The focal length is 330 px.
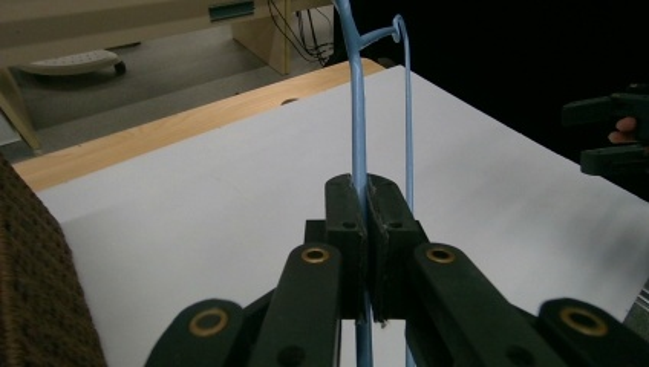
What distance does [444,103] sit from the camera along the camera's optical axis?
589 millimetres

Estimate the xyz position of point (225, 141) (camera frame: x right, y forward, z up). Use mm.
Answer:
(-141, 473, 60)

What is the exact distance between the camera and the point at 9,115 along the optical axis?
1.145 metres

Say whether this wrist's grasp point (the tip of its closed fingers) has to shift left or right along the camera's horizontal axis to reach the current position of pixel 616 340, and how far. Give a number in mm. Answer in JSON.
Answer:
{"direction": "right", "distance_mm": 36}

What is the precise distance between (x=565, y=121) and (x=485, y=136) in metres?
0.166

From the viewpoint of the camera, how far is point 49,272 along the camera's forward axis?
9.84 inches

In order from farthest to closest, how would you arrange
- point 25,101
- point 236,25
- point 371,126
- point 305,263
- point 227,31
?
point 227,31, point 236,25, point 25,101, point 371,126, point 305,263

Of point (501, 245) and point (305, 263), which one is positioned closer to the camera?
point (305, 263)

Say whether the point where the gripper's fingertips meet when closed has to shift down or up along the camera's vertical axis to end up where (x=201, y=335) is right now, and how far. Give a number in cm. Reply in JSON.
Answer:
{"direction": "down", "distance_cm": 1.7}

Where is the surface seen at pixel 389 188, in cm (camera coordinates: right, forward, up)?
(2.0, 10.3, -0.2)

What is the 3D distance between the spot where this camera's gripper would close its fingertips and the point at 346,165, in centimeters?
34.6

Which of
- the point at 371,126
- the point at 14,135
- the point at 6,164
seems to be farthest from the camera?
the point at 14,135

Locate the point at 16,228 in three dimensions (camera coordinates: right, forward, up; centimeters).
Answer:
(-21.7, 23.2, -3.2)

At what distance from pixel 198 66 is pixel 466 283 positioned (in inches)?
77.42

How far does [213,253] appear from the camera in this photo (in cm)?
34.8

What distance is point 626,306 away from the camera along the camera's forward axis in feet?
1.111

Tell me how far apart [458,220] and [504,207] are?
7.2 cm

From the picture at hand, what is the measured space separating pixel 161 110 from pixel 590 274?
62.34 inches

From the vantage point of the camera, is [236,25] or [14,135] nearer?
[14,135]

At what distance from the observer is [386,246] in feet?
0.261

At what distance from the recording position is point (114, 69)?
169.4 cm

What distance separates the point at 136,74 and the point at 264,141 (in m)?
1.558

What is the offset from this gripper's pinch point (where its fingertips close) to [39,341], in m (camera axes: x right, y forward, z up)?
(-0.171, 0.073, -0.082)

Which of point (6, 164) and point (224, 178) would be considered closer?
point (6, 164)

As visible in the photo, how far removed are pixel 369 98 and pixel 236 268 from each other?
0.378 m

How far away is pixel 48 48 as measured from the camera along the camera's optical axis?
1.118 metres

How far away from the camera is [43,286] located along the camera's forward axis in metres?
0.227
